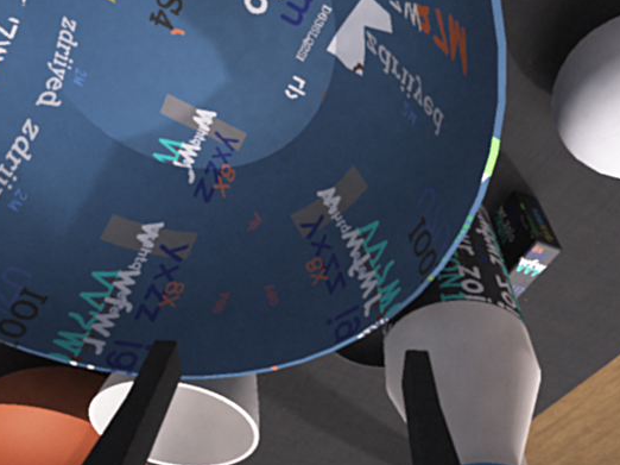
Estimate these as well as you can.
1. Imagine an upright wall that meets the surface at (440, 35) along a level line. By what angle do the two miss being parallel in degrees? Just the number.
24
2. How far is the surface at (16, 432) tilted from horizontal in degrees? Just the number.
53
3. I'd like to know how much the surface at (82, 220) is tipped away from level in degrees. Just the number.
57
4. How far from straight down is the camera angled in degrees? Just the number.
41
